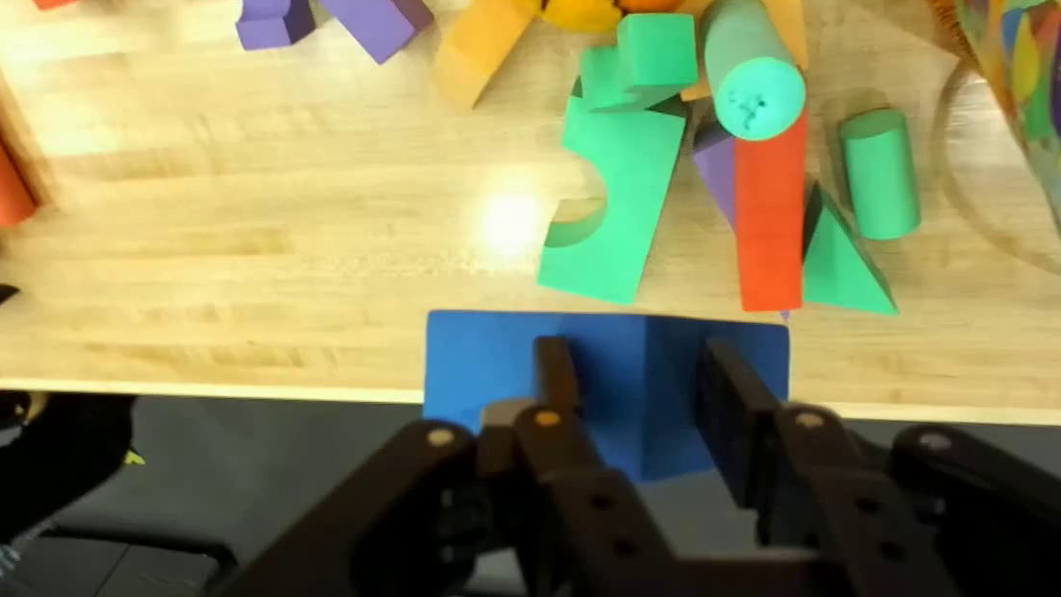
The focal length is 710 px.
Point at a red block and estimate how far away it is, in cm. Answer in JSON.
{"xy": [769, 162], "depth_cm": 40.3}
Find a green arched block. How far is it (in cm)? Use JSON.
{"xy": [598, 247], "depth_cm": 50.7}
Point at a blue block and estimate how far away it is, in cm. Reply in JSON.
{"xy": [632, 351], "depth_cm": 16.4}
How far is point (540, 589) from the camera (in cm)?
10.8
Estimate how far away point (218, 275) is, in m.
0.653
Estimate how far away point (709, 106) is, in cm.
46.6
